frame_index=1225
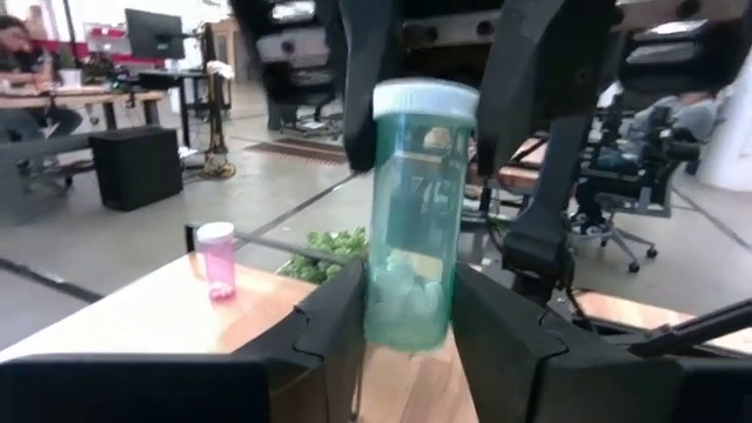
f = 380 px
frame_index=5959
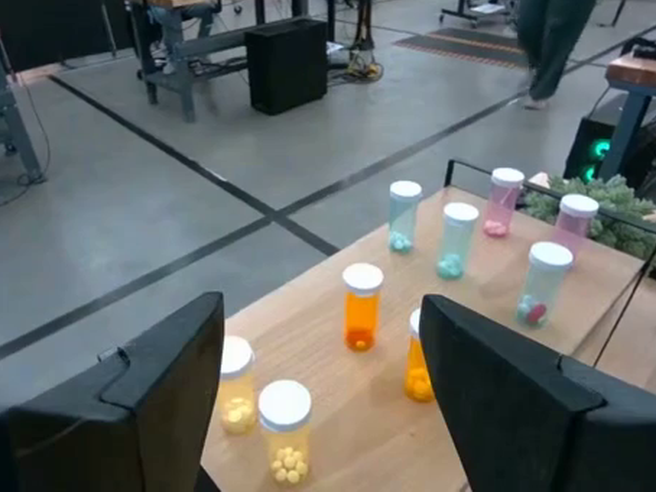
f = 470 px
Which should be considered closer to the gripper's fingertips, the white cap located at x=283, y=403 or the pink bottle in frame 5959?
the white cap
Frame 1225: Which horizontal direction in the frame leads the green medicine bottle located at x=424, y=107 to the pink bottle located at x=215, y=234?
left
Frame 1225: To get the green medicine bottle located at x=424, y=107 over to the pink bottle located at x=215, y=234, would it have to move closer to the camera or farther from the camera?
farther
